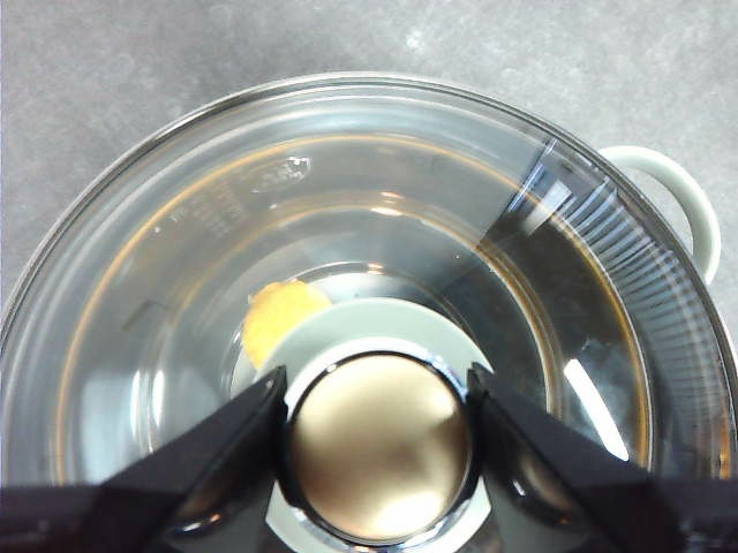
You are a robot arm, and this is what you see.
| the yellow corn @ (279, 319) or the knob @ (379, 442) farther away | The yellow corn. |
| the spot at pixel (532, 453) or the spot at pixel (700, 152) farther away | The spot at pixel (700, 152). |
| the spot at pixel (544, 462) or the spot at pixel (626, 25) farther away | The spot at pixel (626, 25). |
| the spot at pixel (644, 368) or the spot at pixel (668, 105) farther away | The spot at pixel (668, 105). |
| the spot at pixel (398, 341) distance from viewpoint | 10.8 cm. |
| range the spot at pixel (532, 453) to the yellow corn @ (279, 319) | 11.5 cm. |
